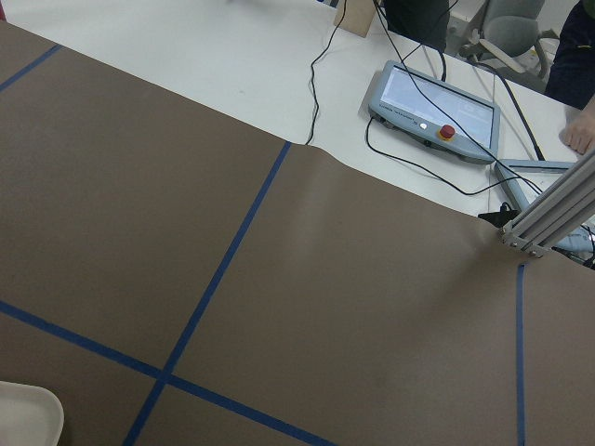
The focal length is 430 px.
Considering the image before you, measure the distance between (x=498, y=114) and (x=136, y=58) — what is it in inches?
32.03

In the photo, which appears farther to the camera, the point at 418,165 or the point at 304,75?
the point at 304,75

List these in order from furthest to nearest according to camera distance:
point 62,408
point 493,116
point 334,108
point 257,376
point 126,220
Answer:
point 493,116
point 334,108
point 126,220
point 257,376
point 62,408

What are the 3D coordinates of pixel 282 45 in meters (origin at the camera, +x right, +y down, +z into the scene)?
(-0.037, -0.424, 1.021)

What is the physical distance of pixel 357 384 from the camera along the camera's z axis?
48.4cm

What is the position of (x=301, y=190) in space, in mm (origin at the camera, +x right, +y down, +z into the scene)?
(5, -52, 631)

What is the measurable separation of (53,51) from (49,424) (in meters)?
0.559

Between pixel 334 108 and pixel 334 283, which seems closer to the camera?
pixel 334 283

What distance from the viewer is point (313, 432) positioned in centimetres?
44.3

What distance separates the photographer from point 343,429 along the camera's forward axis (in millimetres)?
452

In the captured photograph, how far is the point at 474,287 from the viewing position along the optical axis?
604mm

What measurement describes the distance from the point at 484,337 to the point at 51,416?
497mm

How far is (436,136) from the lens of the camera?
907 mm

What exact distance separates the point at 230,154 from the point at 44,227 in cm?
26.1

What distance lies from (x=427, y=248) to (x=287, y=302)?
232 mm

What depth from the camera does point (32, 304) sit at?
1.472ft

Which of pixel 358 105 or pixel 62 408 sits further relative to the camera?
pixel 358 105

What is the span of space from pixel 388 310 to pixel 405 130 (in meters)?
0.486

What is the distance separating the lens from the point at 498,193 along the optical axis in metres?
0.891

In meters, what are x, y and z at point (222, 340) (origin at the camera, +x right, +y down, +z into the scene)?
(-0.083, 0.127, 0.476)

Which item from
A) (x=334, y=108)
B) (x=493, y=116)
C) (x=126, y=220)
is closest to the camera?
(x=126, y=220)

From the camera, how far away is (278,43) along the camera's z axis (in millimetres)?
1025

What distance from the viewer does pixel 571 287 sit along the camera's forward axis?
0.649 m
